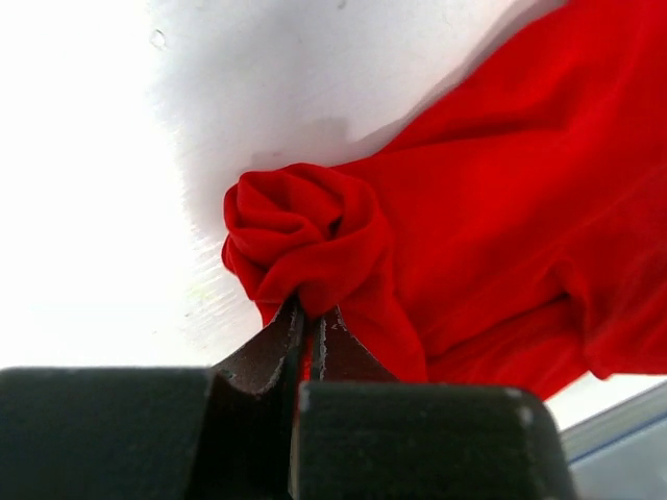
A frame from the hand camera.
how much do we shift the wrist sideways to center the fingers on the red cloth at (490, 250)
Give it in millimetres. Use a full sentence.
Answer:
With respect to the gripper tips, the lateral displacement of the red cloth is 72 millimeters right.
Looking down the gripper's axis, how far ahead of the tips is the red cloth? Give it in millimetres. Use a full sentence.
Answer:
The forward offset of the red cloth from the gripper's fingertips along the tool axis is 29 millimeters.
